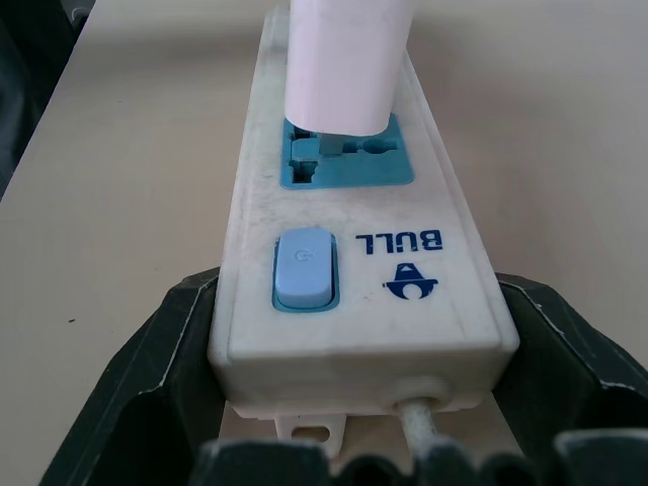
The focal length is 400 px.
[request] Estimate the real-world distance between the surface at (579, 418) and the surface at (232, 307). Reply in plain English.
[reply] The real-world distance between the surface at (579, 418) and the surface at (232, 307) is approximately 5.9 centimetres.
[request] Depth check: is the surface at (451, 315) in front of the surface at (273, 114) from the camera's point of view?
[reply] yep
[request] The surface at (579, 418) — depth? Reply in plain English.
[reply] Along the camera's viewing axis, the surface at (579, 418) is 6.1 centimetres out.
[request] I need the actual distance from the surface at (273, 114) to the surface at (395, 203), not the on-screen one. Reply in plain English.
[reply] The vector from the surface at (273, 114) to the surface at (395, 203) has a length of 4.9 centimetres.
[request] Find the real distance, not the image one, between the surface at (461, 236) and the surface at (319, 369). Reply in plain English.
[reply] The surface at (461, 236) and the surface at (319, 369) sit about 3.9 centimetres from each other.
